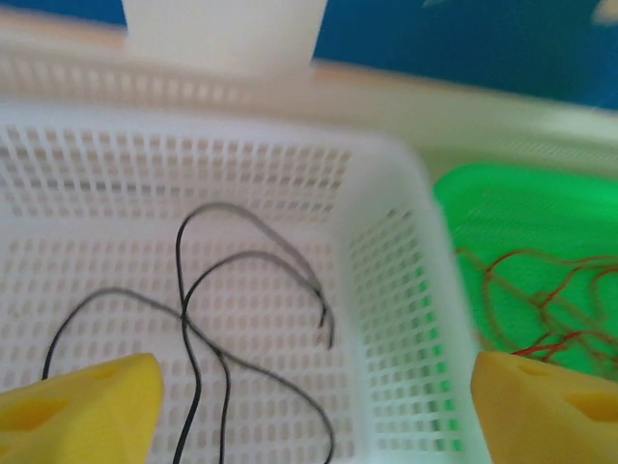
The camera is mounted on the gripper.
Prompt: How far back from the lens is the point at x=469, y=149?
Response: approx. 36.5 cm

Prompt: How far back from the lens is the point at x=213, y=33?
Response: approx. 25.0 cm

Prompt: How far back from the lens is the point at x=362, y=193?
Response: approx. 30.5 cm

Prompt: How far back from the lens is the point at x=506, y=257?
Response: approx. 38.0 cm

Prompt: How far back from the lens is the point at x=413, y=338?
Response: approx. 25.0 cm

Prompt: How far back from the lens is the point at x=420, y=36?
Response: approx. 25.7 cm

